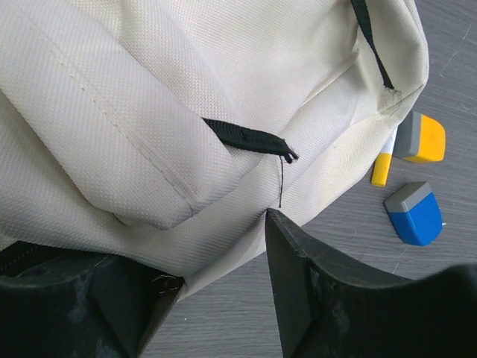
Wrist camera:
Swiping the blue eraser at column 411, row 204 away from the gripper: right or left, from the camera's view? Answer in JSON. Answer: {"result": "right"}
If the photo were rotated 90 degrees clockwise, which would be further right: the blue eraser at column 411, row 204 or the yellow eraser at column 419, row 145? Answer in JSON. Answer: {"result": "the yellow eraser"}
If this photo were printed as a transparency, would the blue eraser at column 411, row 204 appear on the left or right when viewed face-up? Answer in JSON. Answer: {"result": "right"}
